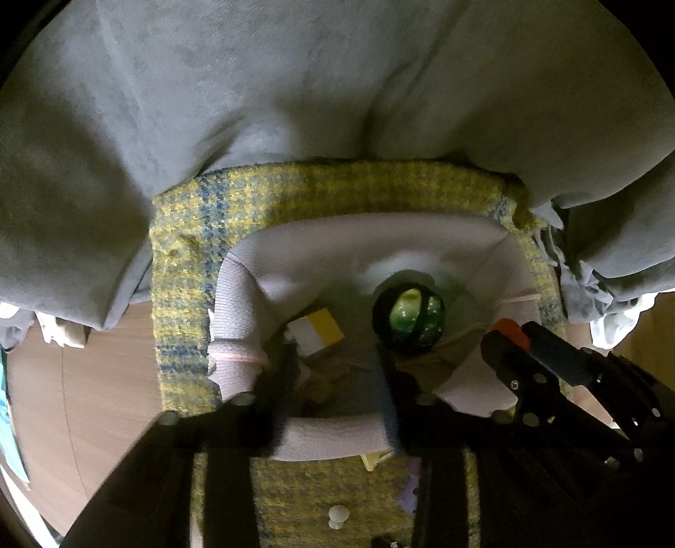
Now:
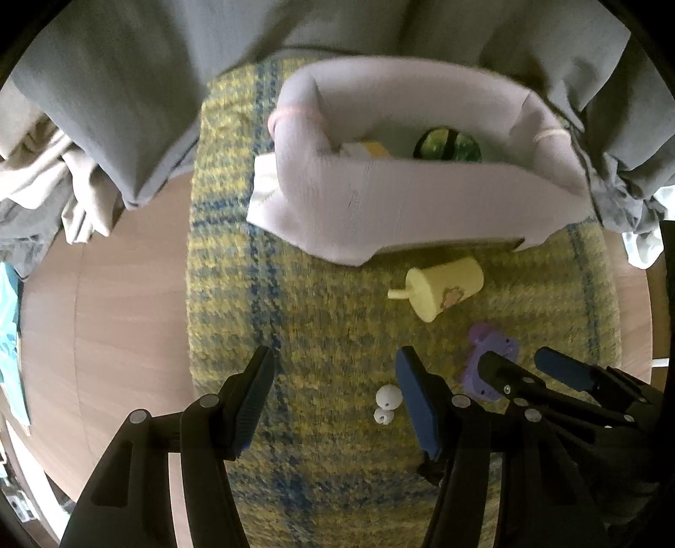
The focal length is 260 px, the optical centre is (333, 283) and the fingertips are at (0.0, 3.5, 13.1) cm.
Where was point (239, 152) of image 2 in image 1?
[192, 293]
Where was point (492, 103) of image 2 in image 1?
[458, 250]
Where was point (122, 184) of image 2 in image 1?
[86, 322]
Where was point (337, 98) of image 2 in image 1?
[277, 294]
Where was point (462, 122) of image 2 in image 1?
[421, 268]
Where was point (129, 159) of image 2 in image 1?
[86, 307]
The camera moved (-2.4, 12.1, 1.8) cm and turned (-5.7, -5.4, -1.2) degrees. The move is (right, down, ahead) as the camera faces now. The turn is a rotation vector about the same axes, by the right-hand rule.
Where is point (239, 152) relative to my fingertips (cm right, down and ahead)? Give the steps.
Same point in image 1: (192, 293)
Lens distortion: too large to triangulate
Depth ≈ 23.5 cm
Right of the camera ≈ -9.8 cm
Down from the camera ≈ -13.7 cm
From the fingertips = (right, down, depth) - fingertips = (-9.8, -13.7, 23.5) - (0.0, 3.5, 13.1) = (-9.8, -17.2, 10.4) cm
Would the fingertips close on that exact spot? no
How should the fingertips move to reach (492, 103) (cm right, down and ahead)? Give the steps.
Same point in image 1: (458, 250)
Lens distortion: too large to triangulate
Depth ≈ 15.7 cm
Right of the camera ≈ 14.3 cm
Down from the camera ≈ -16.2 cm
From the fingertips = (right, down, depth) - fingertips = (14.3, -16.2, 15.7) - (0.0, 3.5, 13.1) = (14.3, -19.7, 2.6) cm
Would the fingertips close on that exact spot? no
